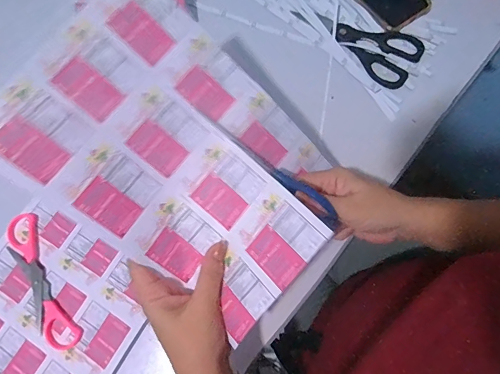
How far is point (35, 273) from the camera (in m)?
0.433
